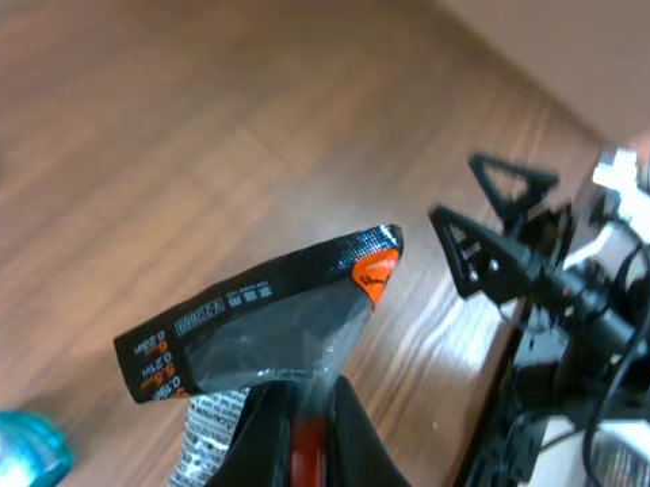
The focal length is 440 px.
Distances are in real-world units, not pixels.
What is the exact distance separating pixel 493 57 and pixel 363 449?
32.89 inches

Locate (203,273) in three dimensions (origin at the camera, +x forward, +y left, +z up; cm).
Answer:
(46.6, 13.0, -3.3)

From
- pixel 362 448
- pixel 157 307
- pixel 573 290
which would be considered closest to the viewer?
pixel 362 448

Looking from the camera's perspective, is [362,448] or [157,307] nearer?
[362,448]

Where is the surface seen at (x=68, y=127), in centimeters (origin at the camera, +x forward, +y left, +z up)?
(47.2, 28.2, 12.7)

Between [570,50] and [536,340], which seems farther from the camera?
[570,50]

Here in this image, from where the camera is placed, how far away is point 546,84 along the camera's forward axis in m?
0.768

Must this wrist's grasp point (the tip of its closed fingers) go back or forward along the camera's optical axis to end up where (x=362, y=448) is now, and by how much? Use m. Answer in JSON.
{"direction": "back", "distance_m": 0.031}

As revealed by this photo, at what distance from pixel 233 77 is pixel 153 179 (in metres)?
0.181

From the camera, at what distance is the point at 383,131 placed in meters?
0.620

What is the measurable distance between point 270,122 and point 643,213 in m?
0.410

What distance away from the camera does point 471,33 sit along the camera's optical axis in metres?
0.768

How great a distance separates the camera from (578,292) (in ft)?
1.043

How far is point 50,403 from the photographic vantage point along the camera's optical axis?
0.380 metres

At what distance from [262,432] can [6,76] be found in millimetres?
567

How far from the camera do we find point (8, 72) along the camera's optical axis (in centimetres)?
47.1

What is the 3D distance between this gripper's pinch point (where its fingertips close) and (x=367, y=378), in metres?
0.410

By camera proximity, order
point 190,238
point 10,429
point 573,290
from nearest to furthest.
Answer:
1. point 10,429
2. point 573,290
3. point 190,238

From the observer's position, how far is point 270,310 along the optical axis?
9.0 cm

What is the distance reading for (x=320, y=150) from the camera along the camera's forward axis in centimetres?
57.2

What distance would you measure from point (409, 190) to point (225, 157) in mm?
247

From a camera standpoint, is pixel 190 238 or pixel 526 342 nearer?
pixel 190 238

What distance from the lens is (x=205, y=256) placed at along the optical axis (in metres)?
0.473

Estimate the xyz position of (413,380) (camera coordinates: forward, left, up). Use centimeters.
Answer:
(50.3, -10.1, -15.7)

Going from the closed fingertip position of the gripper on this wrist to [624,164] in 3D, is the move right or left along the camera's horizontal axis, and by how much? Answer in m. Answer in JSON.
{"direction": "right", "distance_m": 0.213}

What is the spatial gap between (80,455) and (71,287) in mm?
153

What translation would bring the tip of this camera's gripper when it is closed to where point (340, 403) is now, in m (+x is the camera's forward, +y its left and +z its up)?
(-0.016, -0.006, 0.005)
